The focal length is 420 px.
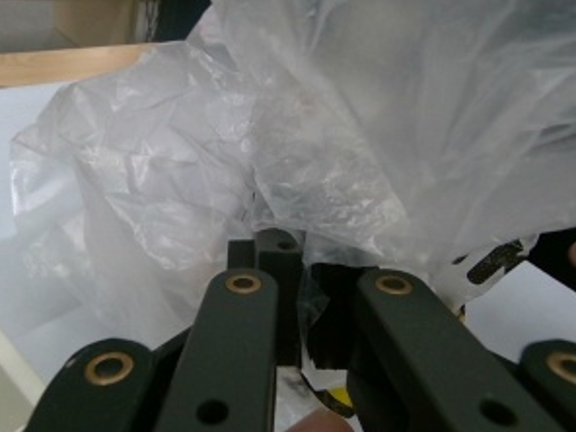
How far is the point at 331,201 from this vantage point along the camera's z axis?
0.096 meters

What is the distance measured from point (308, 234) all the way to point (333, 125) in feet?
0.087

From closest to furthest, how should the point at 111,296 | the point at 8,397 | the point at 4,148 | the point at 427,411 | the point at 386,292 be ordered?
the point at 427,411 < the point at 386,292 < the point at 8,397 < the point at 111,296 < the point at 4,148

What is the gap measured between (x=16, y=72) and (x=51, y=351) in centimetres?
30.9

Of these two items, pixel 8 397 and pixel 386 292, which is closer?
pixel 386 292

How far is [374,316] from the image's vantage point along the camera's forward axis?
70 millimetres

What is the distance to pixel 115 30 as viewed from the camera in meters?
1.746

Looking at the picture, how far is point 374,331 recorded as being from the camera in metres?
0.071

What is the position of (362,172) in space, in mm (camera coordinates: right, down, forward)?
(17, -10, 97)

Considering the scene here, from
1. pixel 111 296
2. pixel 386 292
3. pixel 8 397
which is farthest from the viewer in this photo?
pixel 111 296

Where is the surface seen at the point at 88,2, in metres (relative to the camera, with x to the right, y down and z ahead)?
(-0.744, -0.796, 1.498)

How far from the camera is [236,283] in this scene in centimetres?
7.7

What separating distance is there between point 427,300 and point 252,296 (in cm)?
3.0

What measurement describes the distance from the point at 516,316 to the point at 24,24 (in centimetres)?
228.8

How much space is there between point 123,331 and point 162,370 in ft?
0.427

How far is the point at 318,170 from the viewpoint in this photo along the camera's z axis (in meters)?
0.099

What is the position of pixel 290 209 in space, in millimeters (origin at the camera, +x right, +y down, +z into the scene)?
(0, -2, 98)

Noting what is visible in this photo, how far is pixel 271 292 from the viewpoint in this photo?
0.072 meters

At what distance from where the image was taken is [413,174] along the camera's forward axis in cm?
9.4

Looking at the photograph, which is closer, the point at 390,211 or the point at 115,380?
the point at 115,380

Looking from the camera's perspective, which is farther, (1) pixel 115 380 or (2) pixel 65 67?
(2) pixel 65 67

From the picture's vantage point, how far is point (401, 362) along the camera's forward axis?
0.061 metres

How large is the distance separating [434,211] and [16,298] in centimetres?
19.8
